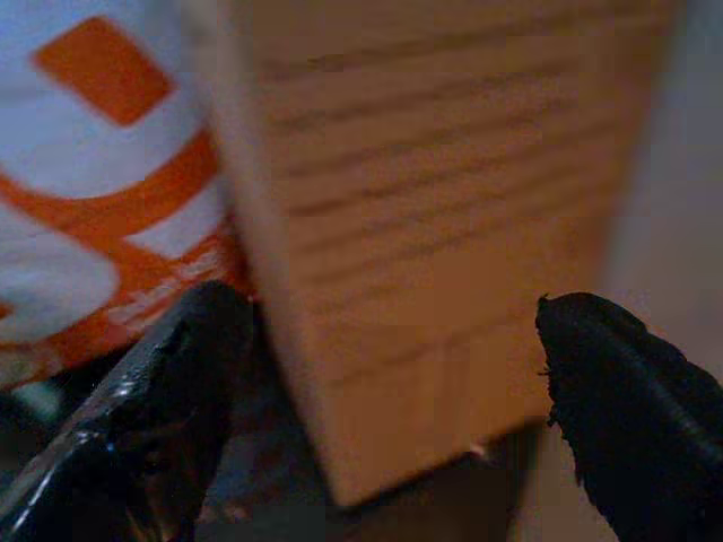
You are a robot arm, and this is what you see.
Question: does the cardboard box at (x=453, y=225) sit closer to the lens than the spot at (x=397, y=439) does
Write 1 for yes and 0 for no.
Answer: 1

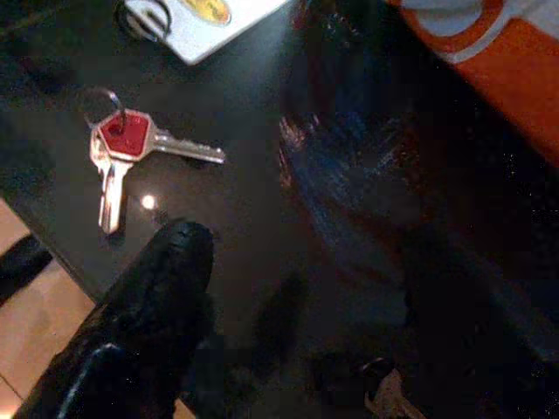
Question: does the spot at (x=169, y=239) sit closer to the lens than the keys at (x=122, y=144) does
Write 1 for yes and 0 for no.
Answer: 1

